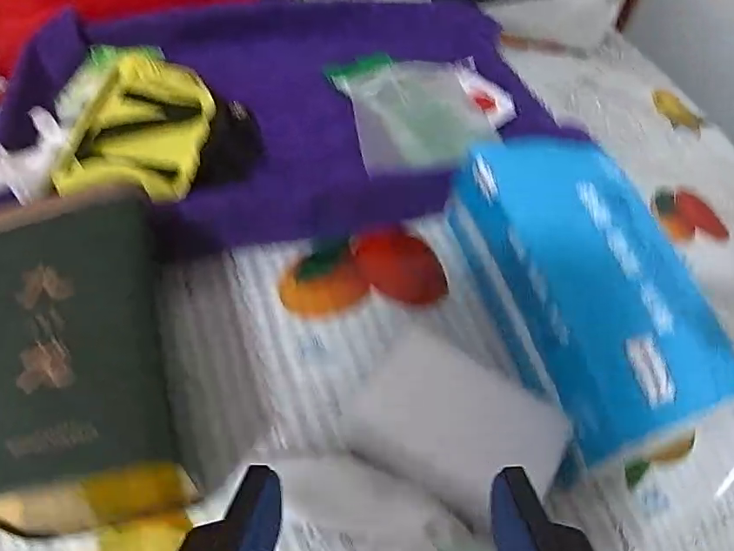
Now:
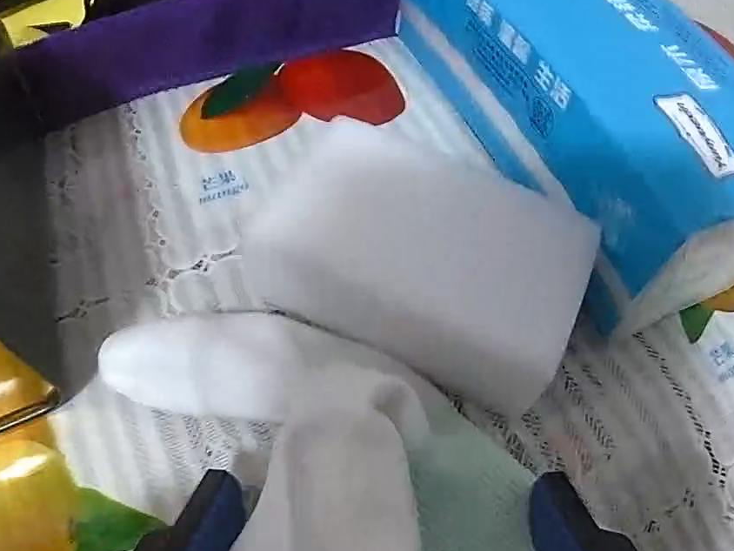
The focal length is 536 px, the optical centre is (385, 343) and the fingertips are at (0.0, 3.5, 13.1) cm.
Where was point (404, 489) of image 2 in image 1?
out of view
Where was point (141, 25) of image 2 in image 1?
[250, 204]
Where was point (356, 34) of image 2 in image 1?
[413, 211]
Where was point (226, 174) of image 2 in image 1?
[317, 339]
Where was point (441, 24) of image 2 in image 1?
[484, 233]
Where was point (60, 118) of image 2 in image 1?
[172, 256]
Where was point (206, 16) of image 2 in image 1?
[306, 202]
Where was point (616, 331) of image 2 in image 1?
[577, 482]
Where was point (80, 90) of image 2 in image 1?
[194, 242]
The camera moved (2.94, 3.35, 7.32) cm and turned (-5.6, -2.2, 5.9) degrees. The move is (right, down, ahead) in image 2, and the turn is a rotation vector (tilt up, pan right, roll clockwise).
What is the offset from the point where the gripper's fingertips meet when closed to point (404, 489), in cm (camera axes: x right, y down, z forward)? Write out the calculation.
Match in image 1: out of view, so can't triangulate
Depth by eye ≈ 10.5 cm
Right of the camera = (x - centre x) * depth / focal length = (404 - 385) * 10.5 / 536 = 0.4 cm
Down from the camera = (y - centre y) * depth / focal length = (489 - 343) * 10.5 / 536 = 2.9 cm
Offset = (right, down, depth) - fingertips = (0.4, 2.9, 10.5) - (0.0, 3.5, 13.1) = (0.4, -0.6, -2.6) cm
If I closed now, would that point be between the fingertips? maybe
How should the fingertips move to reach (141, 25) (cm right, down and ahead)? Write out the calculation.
Match in image 1: (250, 204)
Lens distortion: too large to triangulate
Depth by eye ≈ 15.1 cm
Right of the camera ≈ -8.7 cm
Down from the camera ≈ -11.3 cm
Offset = (right, down, depth) - fingertips = (-8.7, -11.3, 15.1) - (0.0, 3.5, 13.1) = (-8.7, -14.8, 2.0) cm
If I closed now, would that point be between the fingertips? no
